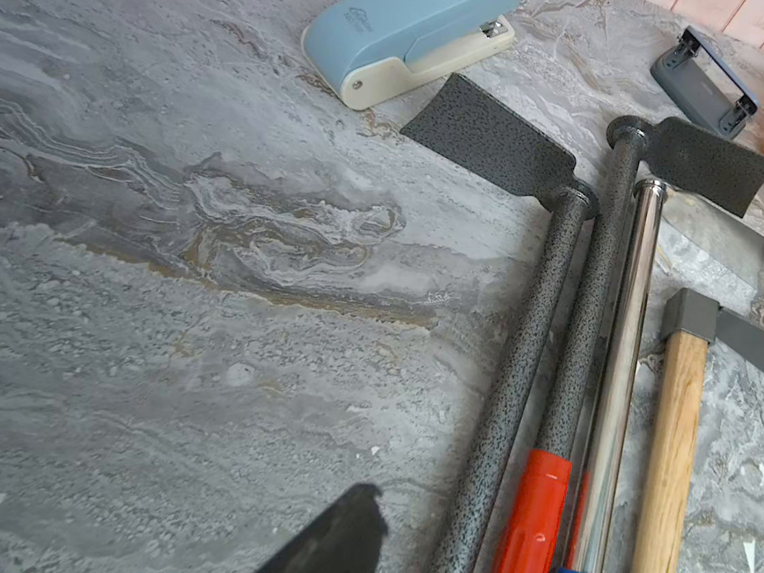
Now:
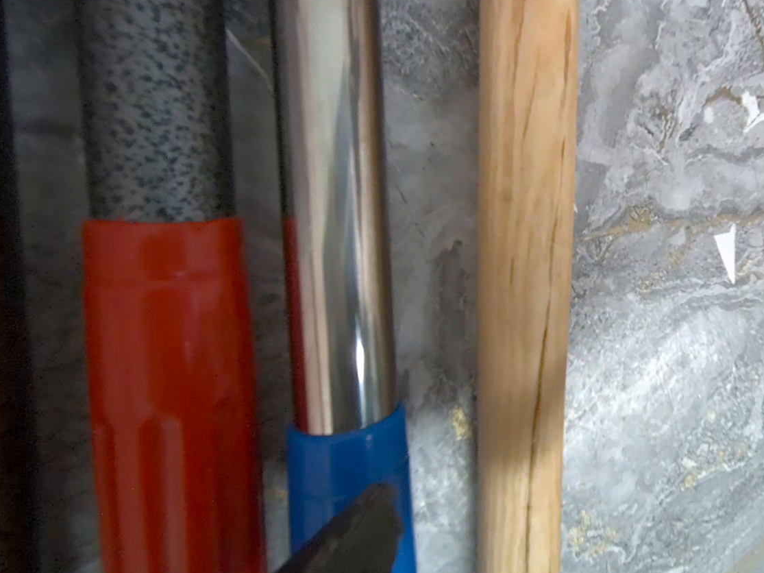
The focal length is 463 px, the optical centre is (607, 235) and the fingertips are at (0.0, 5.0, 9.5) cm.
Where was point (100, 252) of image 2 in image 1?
[536, 462]
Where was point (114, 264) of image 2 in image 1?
[540, 467]
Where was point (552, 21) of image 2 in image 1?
[691, 415]
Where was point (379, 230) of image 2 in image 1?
[614, 485]
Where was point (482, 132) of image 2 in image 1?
[654, 450]
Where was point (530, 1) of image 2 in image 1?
[684, 405]
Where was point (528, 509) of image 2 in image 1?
out of view
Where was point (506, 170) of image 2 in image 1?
[666, 471]
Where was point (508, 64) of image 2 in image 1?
[674, 426]
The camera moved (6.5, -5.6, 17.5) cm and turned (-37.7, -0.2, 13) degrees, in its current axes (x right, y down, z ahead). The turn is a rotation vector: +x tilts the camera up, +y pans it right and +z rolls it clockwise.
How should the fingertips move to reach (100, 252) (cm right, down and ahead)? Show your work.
Same point in image 1: (536, 462)
Lens distortion: small
Corrected for the turn = (536, 462) rotated by (37.7, 0.2, -13) degrees = (559, 152)
Shift in x = 559 - 100 = 459 px
Pixels from centre = 559 - 607 = -48 px
Depth = (focal length · move right - pixels from centre · move ahead) / shift = (463 · 6.5 - (-48) · 17.5) / 459 = (3009.5 - (-840)) / 459 = 3849.5 / 459 = 8.4 cm
Right of the camera = (x - centre x) · depth / focal length = (100 - 607) · 8.4 / 463 = -9.2 cm
Down from the camera = (y - centre y) · depth / focal length = (252 - 235) · 8.4 / 463 = 0.3 cm
Offset = (right, down, depth) - fingertips = (-9.2, 0.3, 8.4) - (0.0, 5.0, 9.5) = (-9.2, -4.7, -1.1) cm
If I closed now, would that point be between the fingertips? no
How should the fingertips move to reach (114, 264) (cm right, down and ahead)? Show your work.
Same point in image 1: (540, 467)
Lens distortion: small
Corrected for the turn = (540, 467) rotated by (37.7, 0.2, -13) degrees = (563, 155)
Shift in x = 563 - 114 = 449 px
Pixels from centre = 563 - 607 = -44 px
Depth = (focal length · move right - pixels from centre · move ahead) / shift = (463 · 6.5 - (-44) · 17.5) / 449 = (3009.5 - (-770)) / 449 = 3779.5 / 449 = 8.4 cm
Right of the camera = (x - centre x) · depth / focal length = (114 - 607) · 8.4 / 463 = -8.9 cm
Down from the camera = (y - centre y) · depth / focal length = (264 - 235) · 8.4 / 463 = 0.5 cm
Offset = (right, down, depth) - fingertips = (-8.9, 0.5, 8.4) - (0.0, 5.0, 9.5) = (-8.9, -4.5, -1.1) cm
If I closed now, would that point be between the fingertips? no
